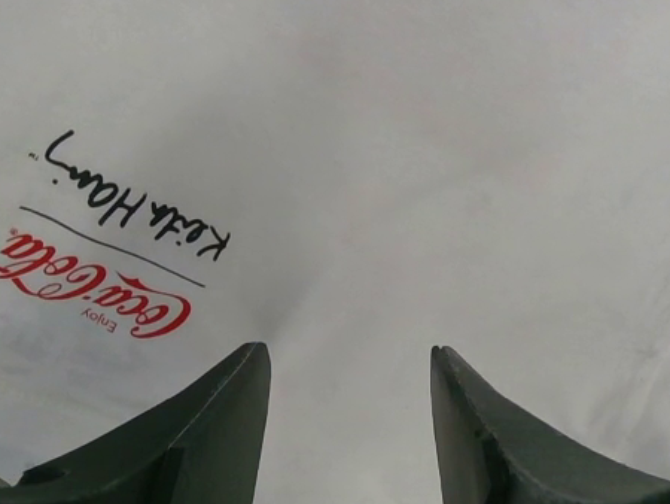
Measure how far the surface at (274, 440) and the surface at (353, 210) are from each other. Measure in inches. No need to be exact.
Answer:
4 in.
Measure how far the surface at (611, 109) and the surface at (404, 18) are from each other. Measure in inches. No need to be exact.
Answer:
3 in.
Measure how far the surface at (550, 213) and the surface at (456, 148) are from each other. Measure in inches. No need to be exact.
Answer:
2 in.
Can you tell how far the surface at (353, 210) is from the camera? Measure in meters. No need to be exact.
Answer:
0.20 m.
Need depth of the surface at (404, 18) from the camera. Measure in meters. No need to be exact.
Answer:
0.19 m.
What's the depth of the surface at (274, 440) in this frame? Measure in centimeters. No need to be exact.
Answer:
23 cm.
